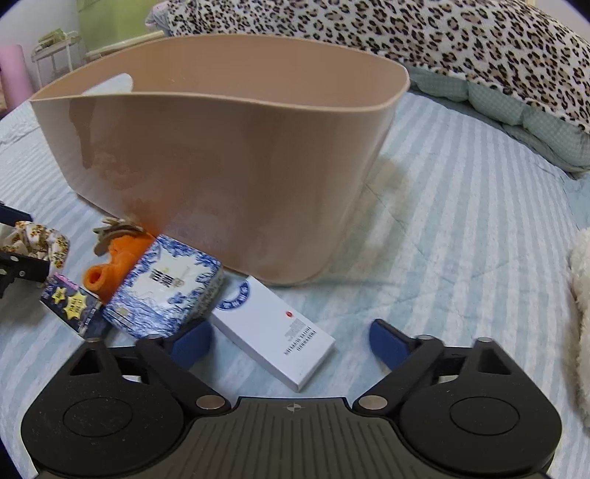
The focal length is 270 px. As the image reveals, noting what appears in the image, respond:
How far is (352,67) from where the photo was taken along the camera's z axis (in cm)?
20.2

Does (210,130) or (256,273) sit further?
(256,273)

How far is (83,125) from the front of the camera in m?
0.103

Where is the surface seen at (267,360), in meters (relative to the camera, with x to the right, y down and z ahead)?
(-0.013, 0.048, 0.123)

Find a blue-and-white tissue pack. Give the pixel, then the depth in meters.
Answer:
(166,291), 0.135 meters

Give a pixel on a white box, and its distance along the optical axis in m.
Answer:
(277, 328), 0.132 m

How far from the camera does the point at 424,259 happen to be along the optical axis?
0.605 feet

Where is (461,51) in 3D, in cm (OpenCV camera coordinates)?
(32.7, -40.7, 34.7)

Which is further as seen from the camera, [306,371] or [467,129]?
[467,129]

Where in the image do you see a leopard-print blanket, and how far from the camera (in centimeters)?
[443,48], 36.3 centimeters

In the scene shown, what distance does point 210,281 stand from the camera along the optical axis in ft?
0.475

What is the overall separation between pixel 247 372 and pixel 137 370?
0.065 metres

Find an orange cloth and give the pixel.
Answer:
[118, 265]

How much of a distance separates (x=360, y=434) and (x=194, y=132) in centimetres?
10.5

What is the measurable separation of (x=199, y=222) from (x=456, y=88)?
638mm

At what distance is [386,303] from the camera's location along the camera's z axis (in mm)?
162

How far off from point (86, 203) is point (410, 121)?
433mm

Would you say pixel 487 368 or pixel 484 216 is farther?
pixel 484 216

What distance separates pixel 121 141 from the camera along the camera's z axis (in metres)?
0.104

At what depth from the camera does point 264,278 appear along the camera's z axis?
158 millimetres

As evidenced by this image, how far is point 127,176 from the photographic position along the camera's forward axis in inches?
4.92
